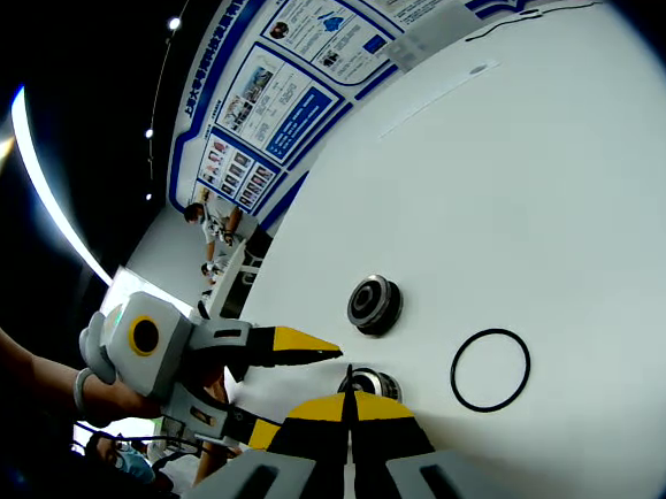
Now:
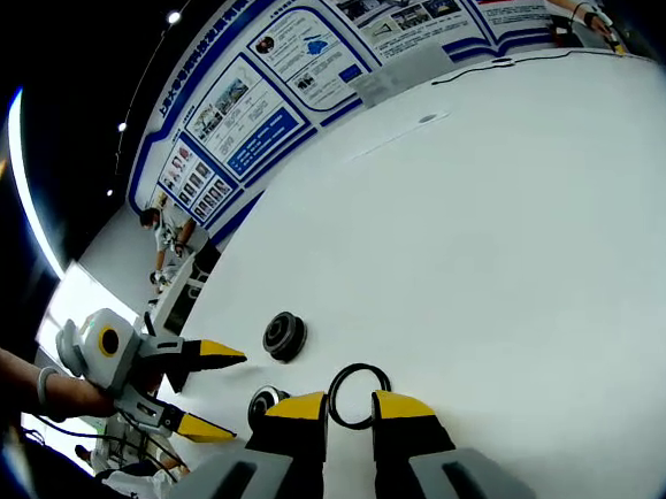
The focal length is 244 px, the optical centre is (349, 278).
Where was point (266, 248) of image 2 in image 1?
[328, 218]
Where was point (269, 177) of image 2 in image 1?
[312, 157]
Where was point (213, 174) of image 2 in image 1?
[253, 161]
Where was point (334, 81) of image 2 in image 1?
[359, 53]
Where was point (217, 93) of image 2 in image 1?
[242, 84]
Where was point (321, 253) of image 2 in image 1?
[400, 210]
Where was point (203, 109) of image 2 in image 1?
[230, 102]
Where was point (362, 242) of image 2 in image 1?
[450, 191]
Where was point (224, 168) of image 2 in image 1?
[264, 154]
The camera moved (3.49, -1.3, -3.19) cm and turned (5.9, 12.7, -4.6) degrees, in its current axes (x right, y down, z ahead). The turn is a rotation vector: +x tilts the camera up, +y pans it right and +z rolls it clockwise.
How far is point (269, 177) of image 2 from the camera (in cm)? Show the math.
Same point in image 1: (312, 157)
Lens distortion: too large to triangulate
Estimated depth ≈ 245.8 cm
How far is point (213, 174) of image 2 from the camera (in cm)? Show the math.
Same point in image 1: (253, 161)
Lens distortion: too large to triangulate
Estimated depth ≈ 243.8 cm
